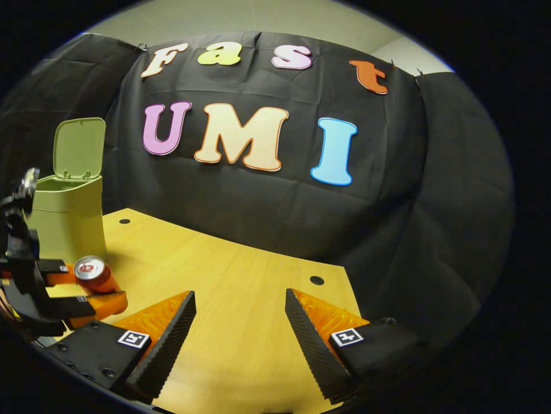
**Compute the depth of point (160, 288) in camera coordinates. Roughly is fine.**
0.36m.

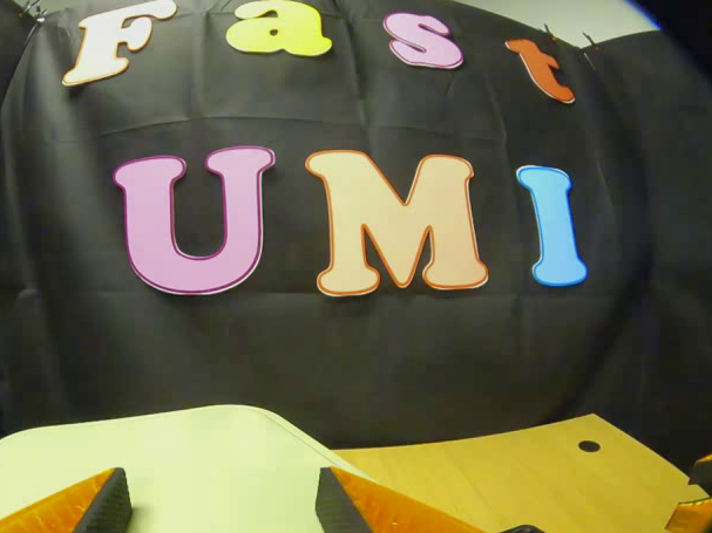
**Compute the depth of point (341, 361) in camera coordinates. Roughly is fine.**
0.66m.

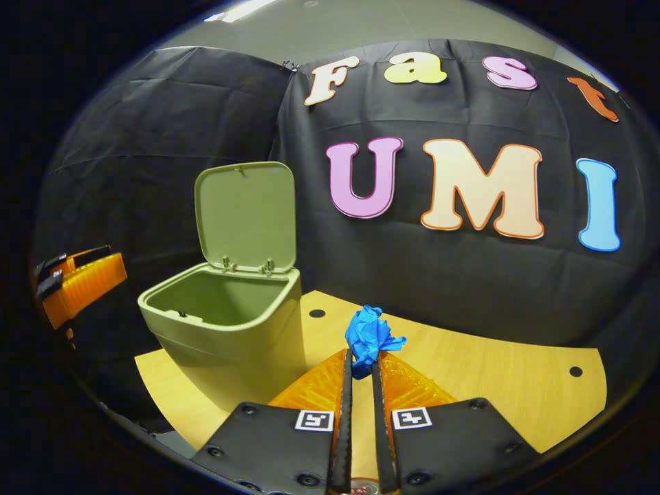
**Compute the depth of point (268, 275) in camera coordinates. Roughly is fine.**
0.35m.

